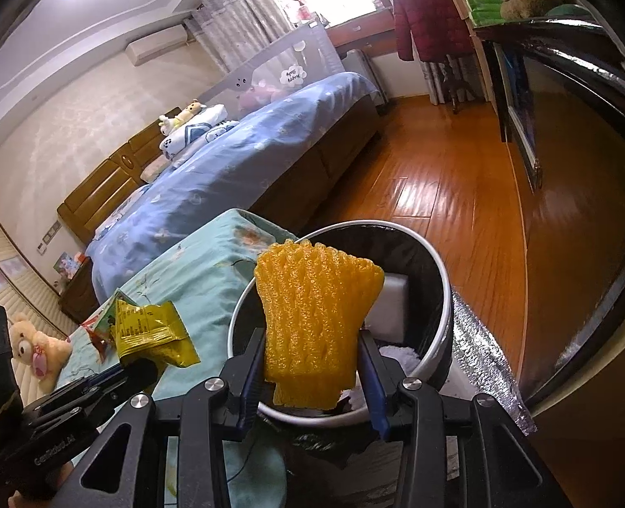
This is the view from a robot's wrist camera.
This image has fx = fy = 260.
Which lies at a shorter distance from the camera: the point at (x=367, y=225) or the point at (x=373, y=279)?
point at (x=373, y=279)
Checking: how far is the point at (x=200, y=466) from my camera right now (millimetres)?
40
Quick one: depth of the point at (x=205, y=234) (millimetres)?
396
